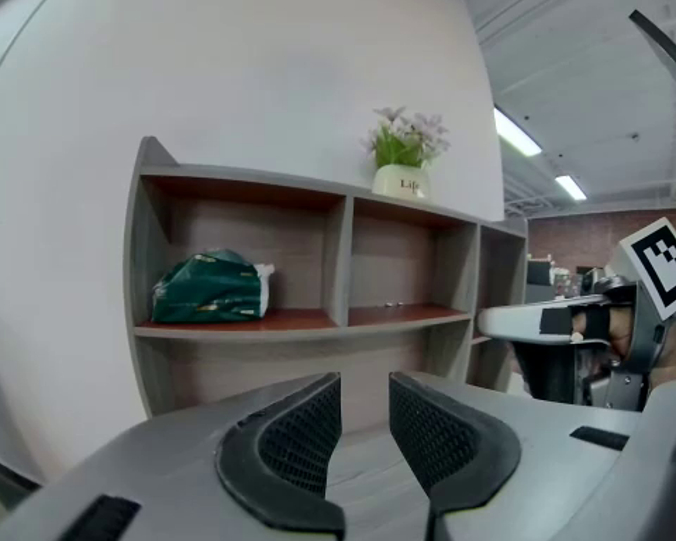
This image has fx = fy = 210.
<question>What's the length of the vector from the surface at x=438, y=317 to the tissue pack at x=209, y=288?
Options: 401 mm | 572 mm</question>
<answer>401 mm</answer>
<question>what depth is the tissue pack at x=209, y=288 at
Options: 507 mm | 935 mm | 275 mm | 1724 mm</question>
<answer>275 mm</answer>
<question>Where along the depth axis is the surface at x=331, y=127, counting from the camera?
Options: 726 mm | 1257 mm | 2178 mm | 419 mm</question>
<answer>419 mm</answer>
